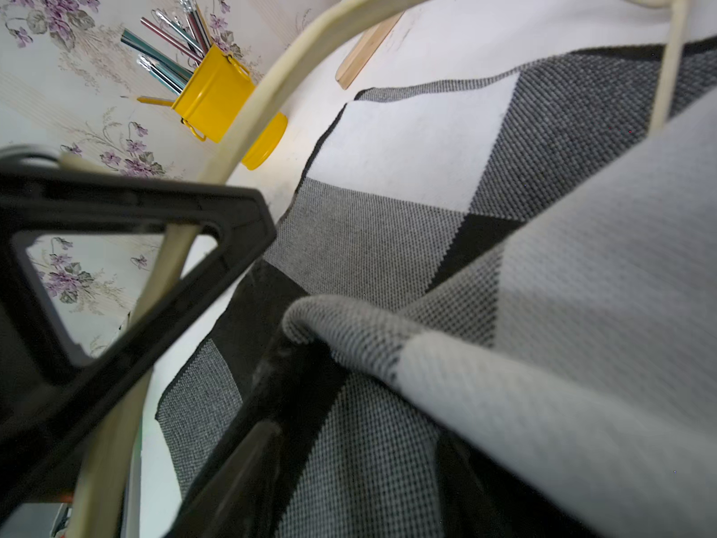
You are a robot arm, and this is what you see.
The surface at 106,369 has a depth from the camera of 6.2 centimeters.
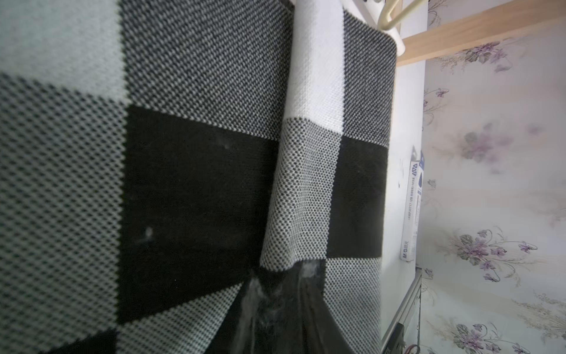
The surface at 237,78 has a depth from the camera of 9.6 centimeters.
